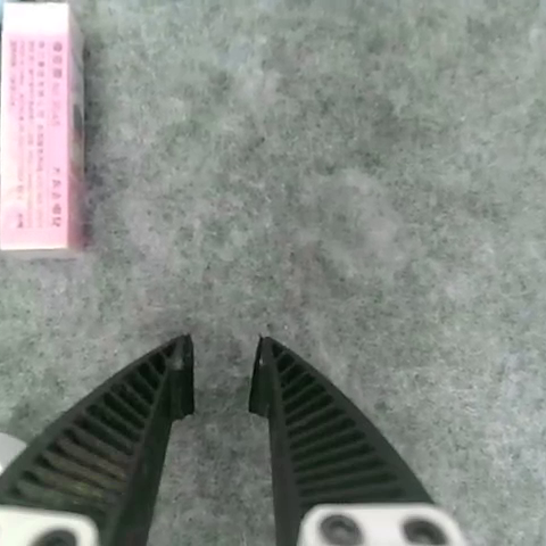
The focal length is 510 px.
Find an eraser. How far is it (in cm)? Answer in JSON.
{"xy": [39, 126], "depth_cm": 11.9}
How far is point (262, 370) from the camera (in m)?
0.12
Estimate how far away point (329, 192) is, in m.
0.14
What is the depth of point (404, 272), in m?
0.14
